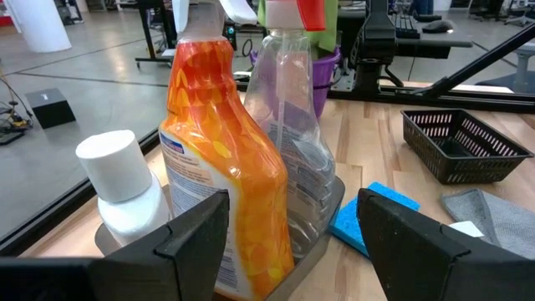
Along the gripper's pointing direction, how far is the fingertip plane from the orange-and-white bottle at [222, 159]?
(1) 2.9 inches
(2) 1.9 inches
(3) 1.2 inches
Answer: 1
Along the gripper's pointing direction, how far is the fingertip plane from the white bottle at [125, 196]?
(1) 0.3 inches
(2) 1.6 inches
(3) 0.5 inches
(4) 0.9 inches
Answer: 4
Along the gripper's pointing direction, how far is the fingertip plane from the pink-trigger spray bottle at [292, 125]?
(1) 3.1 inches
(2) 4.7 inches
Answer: 2
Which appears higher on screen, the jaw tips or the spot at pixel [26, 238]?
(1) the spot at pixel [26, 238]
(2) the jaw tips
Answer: 2
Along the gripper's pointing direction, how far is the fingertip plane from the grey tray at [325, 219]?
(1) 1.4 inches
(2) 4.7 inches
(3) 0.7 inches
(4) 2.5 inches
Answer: 2
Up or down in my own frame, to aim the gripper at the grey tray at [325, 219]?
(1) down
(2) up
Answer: 1
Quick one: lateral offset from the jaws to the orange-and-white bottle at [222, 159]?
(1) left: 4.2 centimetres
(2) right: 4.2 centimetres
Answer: 1
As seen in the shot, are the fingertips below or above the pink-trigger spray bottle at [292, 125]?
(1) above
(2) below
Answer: 2
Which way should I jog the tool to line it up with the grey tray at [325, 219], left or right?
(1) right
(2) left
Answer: 1
